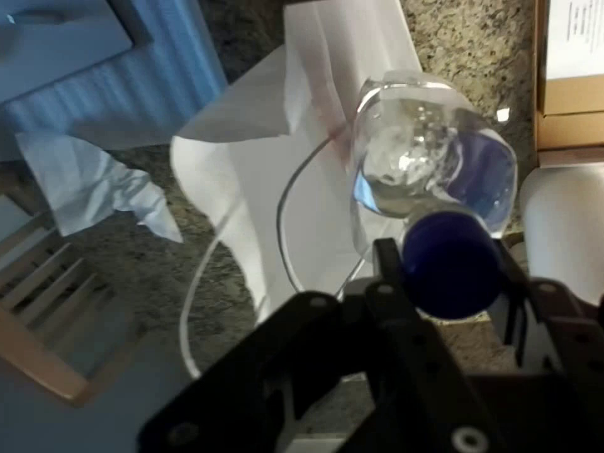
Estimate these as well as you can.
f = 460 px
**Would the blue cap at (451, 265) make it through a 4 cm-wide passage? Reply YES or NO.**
YES

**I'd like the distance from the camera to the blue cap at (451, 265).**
14 cm

